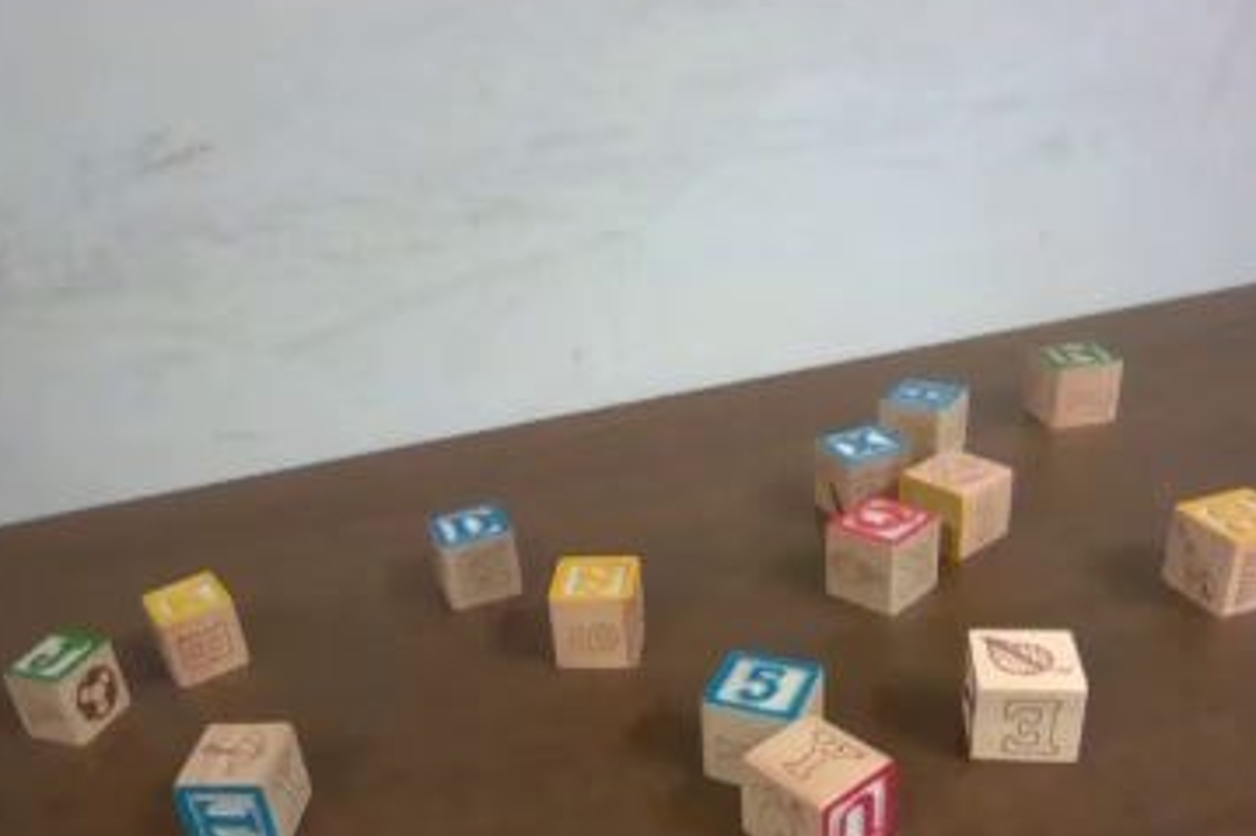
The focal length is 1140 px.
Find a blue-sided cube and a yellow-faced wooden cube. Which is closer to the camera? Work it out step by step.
Blue-sided cube: pixel (764, 690), depth ≈ 35.0 cm
Yellow-faced wooden cube: pixel (600, 578), depth ≈ 41.9 cm
Compare the depths: 35.0 < 41.9
Closer: blue-sided cube
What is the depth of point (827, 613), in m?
0.434
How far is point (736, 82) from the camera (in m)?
0.562
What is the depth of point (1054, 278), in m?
0.638
